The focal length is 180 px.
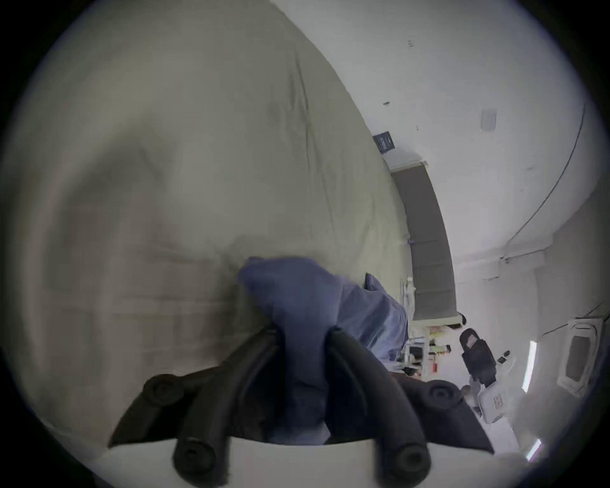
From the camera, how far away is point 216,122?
0.14 meters

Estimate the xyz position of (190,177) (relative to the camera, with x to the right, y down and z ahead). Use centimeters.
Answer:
(-9.1, -5.3, 11.7)

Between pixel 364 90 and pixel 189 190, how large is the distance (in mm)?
1145

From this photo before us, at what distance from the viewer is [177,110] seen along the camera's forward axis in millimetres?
103

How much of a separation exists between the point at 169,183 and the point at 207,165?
39 mm

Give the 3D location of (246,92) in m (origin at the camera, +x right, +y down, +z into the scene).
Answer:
(-0.078, -0.199, 0.173)

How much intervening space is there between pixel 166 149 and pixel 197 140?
31 mm

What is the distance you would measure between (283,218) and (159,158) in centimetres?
14.0

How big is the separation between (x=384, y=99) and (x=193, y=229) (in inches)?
47.80

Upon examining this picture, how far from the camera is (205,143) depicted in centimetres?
12.9

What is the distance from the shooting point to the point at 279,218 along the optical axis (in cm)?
19.6

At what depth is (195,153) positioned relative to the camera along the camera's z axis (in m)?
0.12

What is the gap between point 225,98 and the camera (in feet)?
0.48

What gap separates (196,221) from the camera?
0.12 meters

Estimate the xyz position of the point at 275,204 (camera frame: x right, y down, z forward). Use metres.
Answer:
(-0.033, -0.044, 0.193)

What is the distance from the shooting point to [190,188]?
11.8 cm

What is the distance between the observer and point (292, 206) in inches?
8.61
